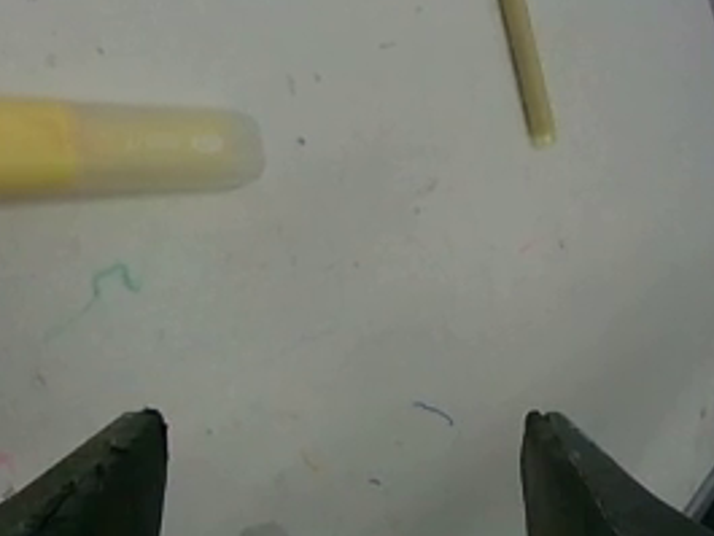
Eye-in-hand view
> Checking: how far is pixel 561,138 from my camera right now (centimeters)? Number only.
51.5
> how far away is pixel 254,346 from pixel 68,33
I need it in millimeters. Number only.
109
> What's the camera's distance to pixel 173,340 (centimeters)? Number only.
31.1
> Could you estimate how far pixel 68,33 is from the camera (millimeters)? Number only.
300
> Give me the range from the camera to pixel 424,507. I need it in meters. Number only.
0.388
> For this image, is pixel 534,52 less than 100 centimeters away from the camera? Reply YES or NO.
YES
